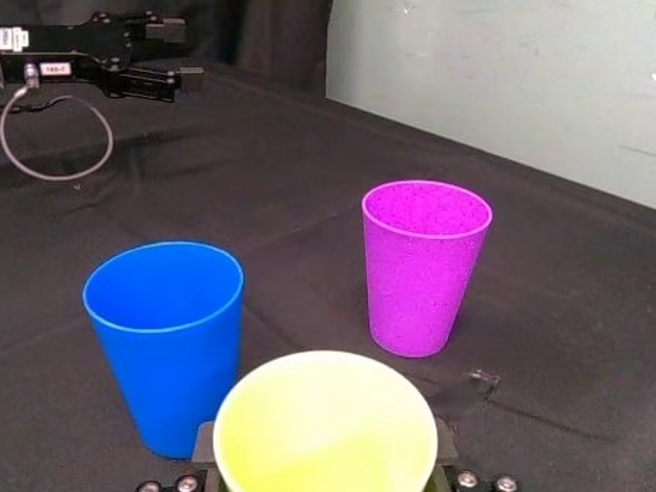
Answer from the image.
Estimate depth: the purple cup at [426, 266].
259 millimetres.
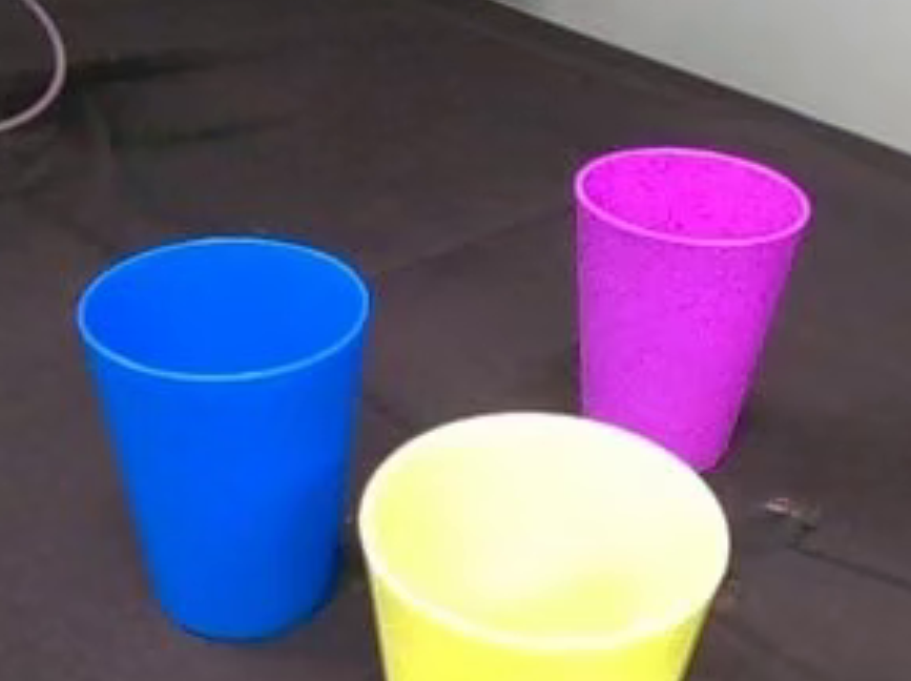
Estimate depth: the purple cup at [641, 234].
316 millimetres.
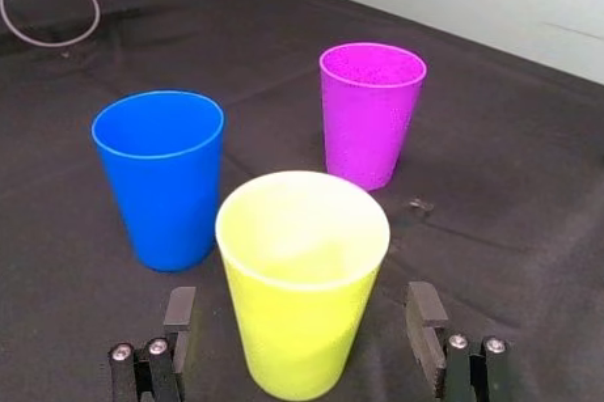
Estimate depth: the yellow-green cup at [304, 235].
221 millimetres.
